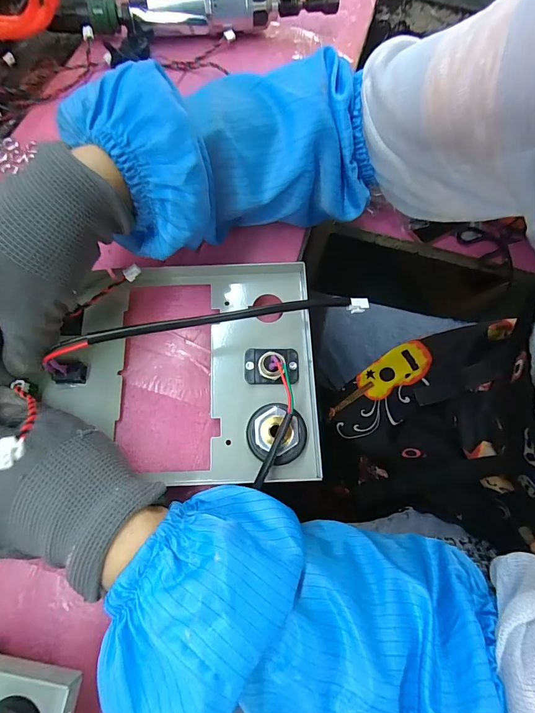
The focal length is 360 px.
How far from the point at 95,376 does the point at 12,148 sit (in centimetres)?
23.3

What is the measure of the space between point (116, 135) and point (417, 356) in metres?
0.40

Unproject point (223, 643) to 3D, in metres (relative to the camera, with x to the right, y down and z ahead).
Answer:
(-0.019, 0.118, 0.149)

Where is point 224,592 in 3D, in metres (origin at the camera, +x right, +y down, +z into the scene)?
(-0.020, 0.103, 0.157)

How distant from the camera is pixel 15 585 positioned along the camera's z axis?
206 millimetres

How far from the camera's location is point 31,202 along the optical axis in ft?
0.52

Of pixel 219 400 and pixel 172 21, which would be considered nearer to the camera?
pixel 219 400

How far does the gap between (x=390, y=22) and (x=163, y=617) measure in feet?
2.14

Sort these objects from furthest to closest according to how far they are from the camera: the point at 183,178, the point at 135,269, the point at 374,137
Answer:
the point at 374,137
the point at 135,269
the point at 183,178

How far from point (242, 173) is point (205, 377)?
14.0 cm

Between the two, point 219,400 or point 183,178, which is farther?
point 219,400

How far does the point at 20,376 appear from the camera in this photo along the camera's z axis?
21.8 cm

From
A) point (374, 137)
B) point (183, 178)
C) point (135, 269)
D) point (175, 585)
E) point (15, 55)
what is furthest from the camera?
point (15, 55)

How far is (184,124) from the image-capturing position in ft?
0.56

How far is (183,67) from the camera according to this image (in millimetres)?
353

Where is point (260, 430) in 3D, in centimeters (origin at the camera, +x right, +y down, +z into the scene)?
(-0.5, 4.5, 22.2)

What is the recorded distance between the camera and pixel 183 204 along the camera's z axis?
0.623ft

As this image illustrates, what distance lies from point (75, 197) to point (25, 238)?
30 millimetres

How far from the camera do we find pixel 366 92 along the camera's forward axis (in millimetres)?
240

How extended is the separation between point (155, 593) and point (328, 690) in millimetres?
96

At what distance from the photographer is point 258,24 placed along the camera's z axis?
14.54 inches

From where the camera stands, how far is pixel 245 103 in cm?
22.4
